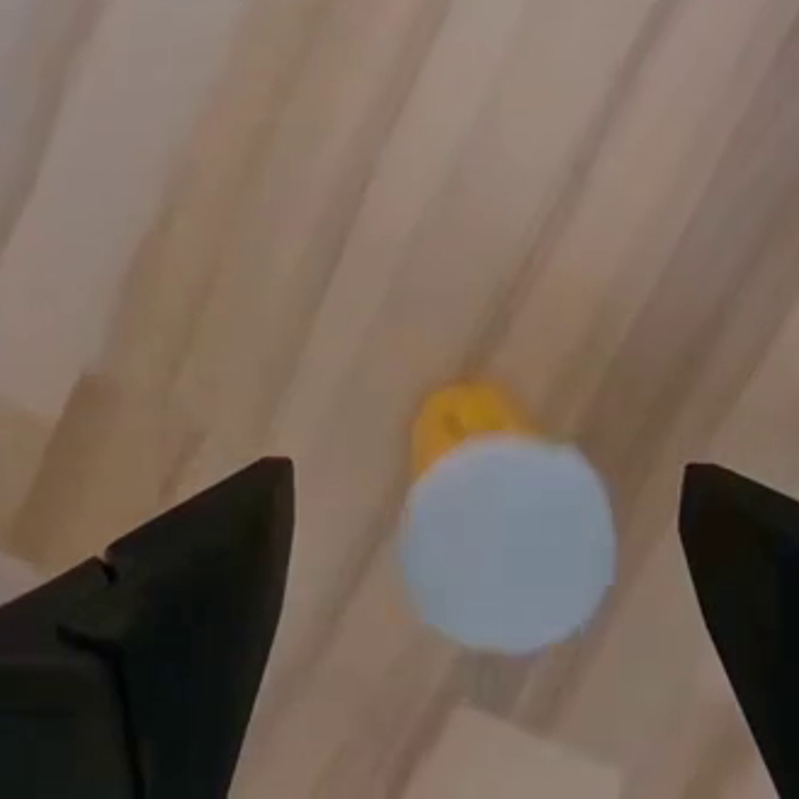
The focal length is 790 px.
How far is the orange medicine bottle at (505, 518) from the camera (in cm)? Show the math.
Physical span ≈ 2.6 cm
Edge pixels: (403, 505), (612, 533)
Span in pixels = sqrt((612 - 403)^2 + (533 - 505)^2) = 211 px
Depth = focal length * physical span / span in pixels = 790 * 2.6 / 211 = 9.7 cm
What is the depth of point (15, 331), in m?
0.146
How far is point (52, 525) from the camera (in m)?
0.152
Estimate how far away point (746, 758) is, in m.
0.168
